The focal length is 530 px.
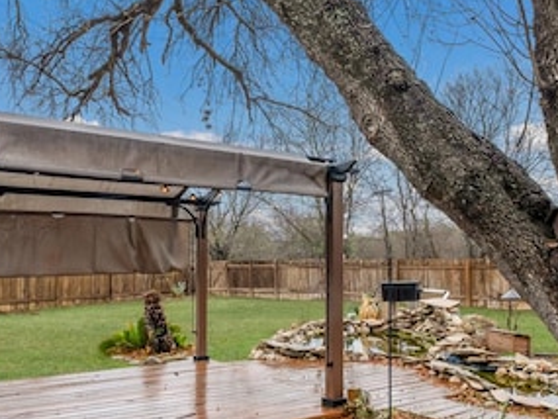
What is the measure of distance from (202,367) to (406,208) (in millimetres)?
15174

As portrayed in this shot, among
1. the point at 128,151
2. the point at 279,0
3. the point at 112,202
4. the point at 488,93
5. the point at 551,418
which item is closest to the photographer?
the point at 279,0

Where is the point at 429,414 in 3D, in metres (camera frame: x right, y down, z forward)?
(1.38, 1.88, 4.58)

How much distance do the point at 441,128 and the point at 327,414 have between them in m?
2.92

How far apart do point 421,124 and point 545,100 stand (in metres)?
0.54

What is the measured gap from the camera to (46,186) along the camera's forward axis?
19.5 feet

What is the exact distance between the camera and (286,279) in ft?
67.7

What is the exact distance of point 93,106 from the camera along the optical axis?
5120 mm

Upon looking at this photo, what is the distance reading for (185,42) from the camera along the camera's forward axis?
5095 mm

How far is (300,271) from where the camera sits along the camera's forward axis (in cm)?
2030

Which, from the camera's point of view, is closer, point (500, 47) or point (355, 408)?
point (500, 47)

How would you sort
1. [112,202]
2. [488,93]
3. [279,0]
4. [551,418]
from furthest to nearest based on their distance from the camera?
[488,93]
[112,202]
[551,418]
[279,0]

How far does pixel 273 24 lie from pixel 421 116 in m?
2.51

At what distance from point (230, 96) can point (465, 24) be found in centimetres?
245

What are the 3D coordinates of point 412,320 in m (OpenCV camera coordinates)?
(2.12, 1.79, 8.17)

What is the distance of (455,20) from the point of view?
3191 millimetres

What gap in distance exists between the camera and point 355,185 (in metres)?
18.9

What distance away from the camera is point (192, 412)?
14.7 ft

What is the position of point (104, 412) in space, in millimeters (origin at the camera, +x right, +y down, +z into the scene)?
(-1530, 1797, 4481)

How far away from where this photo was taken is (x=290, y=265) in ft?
67.5

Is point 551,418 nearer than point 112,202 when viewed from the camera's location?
Yes

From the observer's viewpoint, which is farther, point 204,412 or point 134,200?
point 134,200

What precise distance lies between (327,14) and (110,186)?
4.22 metres
